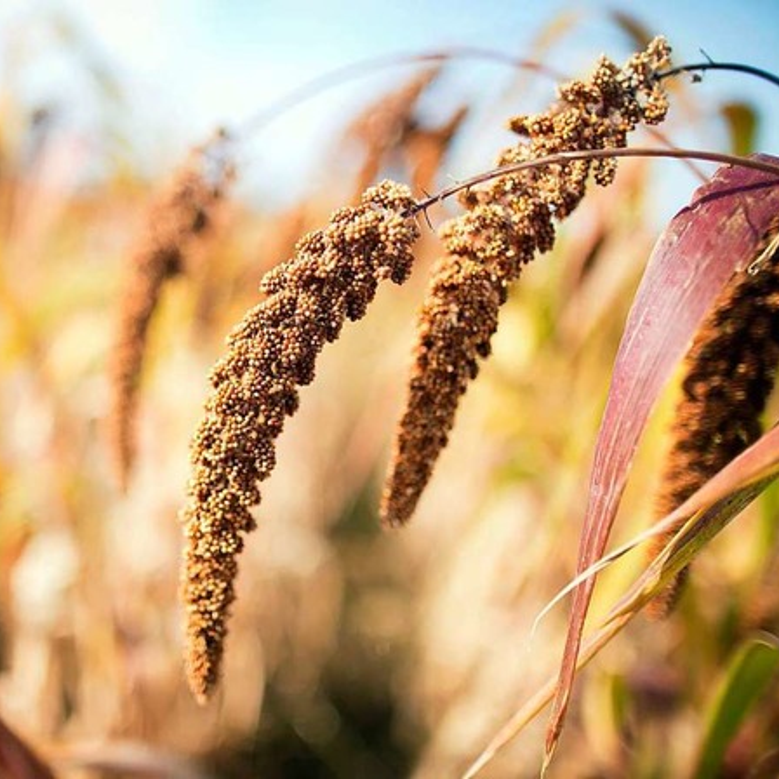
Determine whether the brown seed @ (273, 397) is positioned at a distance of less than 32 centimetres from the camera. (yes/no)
Yes
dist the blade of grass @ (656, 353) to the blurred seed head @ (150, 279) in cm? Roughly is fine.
23 centimetres
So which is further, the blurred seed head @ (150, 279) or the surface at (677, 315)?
The blurred seed head @ (150, 279)
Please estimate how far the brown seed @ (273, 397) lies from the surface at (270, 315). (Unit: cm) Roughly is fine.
2 centimetres
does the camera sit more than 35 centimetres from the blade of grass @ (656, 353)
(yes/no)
No
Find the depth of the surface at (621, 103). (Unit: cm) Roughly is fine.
25 centimetres
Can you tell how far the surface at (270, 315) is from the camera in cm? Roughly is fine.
25 centimetres
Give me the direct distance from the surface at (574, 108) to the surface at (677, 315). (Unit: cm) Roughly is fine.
7 centimetres
